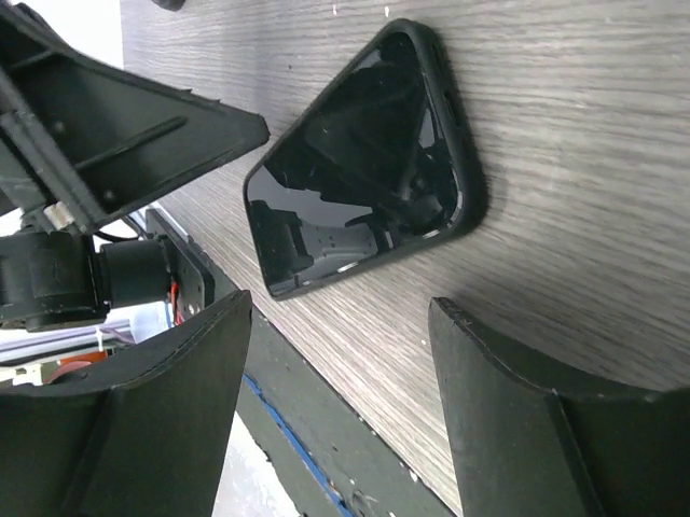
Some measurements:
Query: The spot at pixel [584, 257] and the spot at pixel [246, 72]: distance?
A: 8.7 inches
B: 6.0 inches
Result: A: 8.7 inches
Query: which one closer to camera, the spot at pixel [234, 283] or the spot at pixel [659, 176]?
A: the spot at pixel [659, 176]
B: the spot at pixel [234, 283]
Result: A: the spot at pixel [659, 176]
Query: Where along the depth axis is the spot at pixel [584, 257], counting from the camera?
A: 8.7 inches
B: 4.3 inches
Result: B: 4.3 inches
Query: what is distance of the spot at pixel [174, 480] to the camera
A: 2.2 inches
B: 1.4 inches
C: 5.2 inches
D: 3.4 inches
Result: D: 3.4 inches
